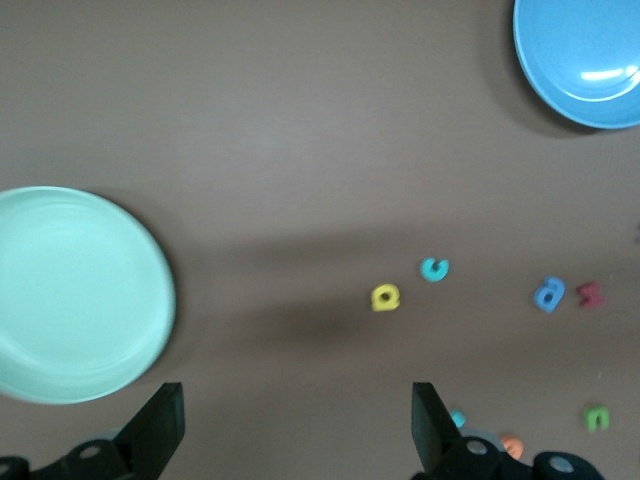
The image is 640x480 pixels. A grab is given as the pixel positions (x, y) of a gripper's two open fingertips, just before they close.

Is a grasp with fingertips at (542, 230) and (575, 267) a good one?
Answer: No

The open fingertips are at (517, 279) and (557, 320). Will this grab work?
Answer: Yes

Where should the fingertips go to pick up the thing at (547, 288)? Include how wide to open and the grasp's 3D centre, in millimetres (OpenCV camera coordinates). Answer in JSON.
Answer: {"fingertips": [[528, 274], [564, 306]], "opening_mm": 58, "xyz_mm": [243, 51, 419]}

